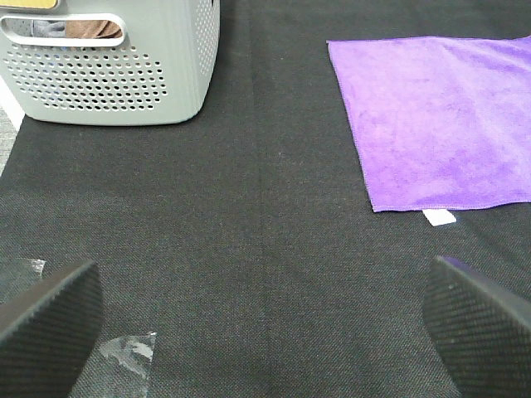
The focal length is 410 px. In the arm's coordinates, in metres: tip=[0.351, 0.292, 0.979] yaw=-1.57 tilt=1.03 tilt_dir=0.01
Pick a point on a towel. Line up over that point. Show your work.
Towel: pixel (440, 116)
Going straight down, the gripper lands: below the picture
Offset right in the picture ~ 0.197 m
Offset up in the picture ~ 0.288 m
Picture right, in the arm's axes = (cos(yaw), sin(yaw)) = (cos(-1.57), sin(-1.57)) = (0.001, -1.000)
Picture up, in the arm's axes = (-sin(yaw), cos(yaw)) = (1.000, 0.001)
Move = offset right * picture right + offset up * picture up = 0.197 * (0.001, -1.000) + 0.288 * (1.000, 0.001) = (0.288, -0.197) m
Goal = tip + move = (0.351, 0.292) + (0.288, -0.197) = (0.639, 0.095) m
Length of the move = sqrt(0.288**2 + (-0.197)**2) = 0.349 m
Lined up before the move (within 0.02 m)? 0.349 >= 0.02, so no
